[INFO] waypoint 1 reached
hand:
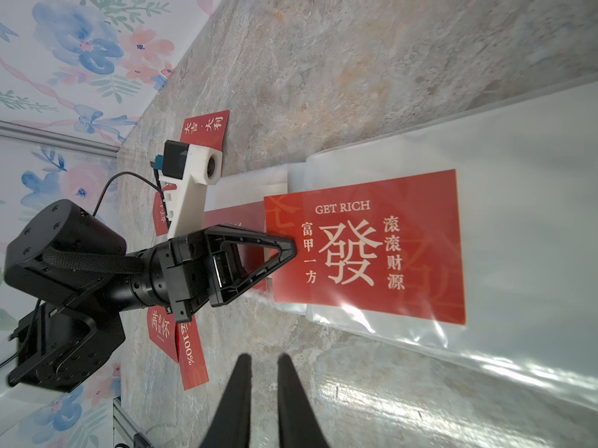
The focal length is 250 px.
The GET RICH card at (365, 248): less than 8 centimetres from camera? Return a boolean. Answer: False
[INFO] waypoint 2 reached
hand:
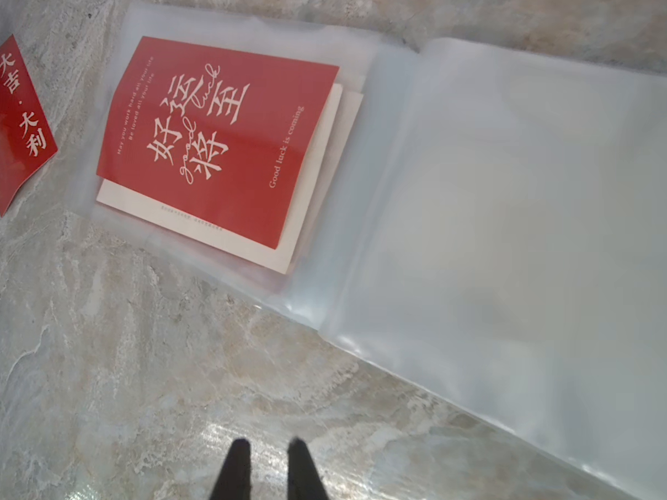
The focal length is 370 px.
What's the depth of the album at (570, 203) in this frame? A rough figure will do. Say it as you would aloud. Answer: Eighteen centimetres.
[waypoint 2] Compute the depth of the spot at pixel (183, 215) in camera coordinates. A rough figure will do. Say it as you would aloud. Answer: Twenty-three centimetres.
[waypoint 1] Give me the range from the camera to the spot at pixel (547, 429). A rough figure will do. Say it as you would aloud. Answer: Sixteen centimetres.
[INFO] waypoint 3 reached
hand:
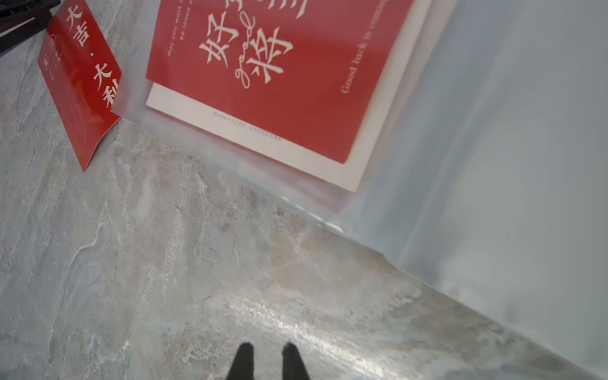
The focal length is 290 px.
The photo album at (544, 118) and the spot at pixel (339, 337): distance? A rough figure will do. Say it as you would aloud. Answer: Fourteen centimetres.
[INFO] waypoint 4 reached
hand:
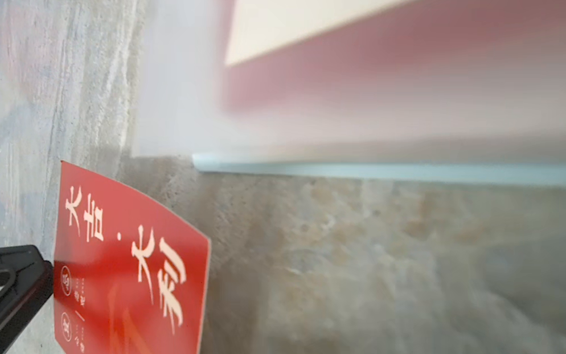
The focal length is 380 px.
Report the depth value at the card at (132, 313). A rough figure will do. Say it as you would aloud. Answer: Twelve centimetres.
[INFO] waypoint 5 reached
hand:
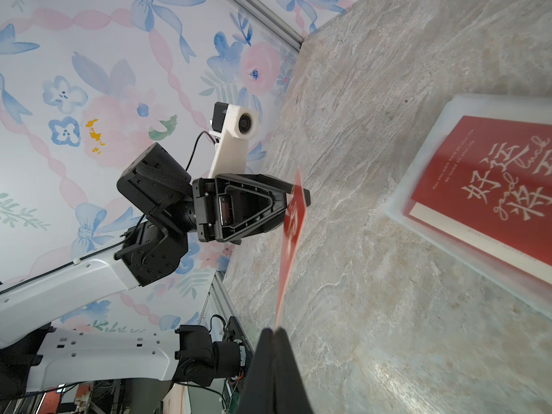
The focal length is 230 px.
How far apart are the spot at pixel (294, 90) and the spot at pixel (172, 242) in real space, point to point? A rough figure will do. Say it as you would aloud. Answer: Fifty-two centimetres.
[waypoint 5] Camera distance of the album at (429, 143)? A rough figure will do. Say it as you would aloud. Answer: Twenty-nine centimetres.
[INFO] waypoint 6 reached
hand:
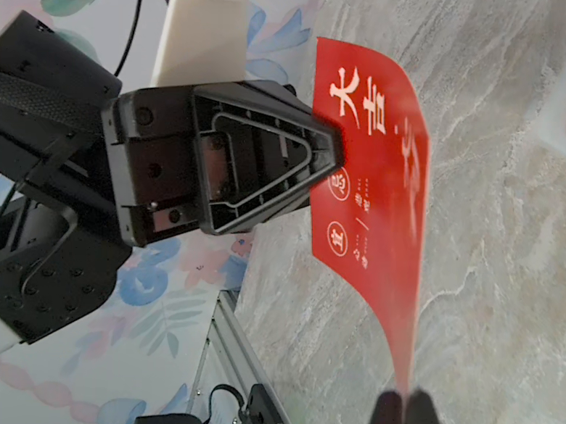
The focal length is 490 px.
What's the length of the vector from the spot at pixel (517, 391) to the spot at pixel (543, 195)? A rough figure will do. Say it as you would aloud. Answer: Twelve centimetres.
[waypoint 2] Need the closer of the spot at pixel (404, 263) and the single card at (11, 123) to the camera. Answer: The spot at pixel (404, 263).
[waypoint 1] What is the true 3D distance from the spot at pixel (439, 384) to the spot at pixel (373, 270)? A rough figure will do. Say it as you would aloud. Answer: Nine centimetres.
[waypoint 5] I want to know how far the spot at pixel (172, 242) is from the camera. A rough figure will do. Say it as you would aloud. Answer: Thirty-two centimetres.
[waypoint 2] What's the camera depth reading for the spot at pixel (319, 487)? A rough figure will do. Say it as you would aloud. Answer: Eight centimetres.
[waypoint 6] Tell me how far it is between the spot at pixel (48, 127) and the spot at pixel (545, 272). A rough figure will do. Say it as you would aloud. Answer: Twenty-nine centimetres.
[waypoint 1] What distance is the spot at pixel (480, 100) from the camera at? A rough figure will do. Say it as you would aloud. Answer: Nineteen centimetres.
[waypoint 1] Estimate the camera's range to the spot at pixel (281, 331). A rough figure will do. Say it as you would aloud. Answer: Twenty-nine centimetres.
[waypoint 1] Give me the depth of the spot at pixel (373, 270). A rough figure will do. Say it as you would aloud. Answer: Twenty centimetres.
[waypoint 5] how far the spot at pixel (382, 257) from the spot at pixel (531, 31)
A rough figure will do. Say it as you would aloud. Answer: Twenty-seven centimetres.
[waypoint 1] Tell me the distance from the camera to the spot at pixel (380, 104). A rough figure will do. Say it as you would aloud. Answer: Twenty-three centimetres.
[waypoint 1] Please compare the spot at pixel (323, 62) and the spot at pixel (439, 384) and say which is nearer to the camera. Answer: The spot at pixel (439, 384).
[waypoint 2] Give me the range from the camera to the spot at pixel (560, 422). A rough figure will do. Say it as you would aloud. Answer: Seventeen centimetres.
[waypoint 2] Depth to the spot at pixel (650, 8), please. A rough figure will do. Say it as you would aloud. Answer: Twenty centimetres.
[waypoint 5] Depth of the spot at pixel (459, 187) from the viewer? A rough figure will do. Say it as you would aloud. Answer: Twenty-two centimetres.
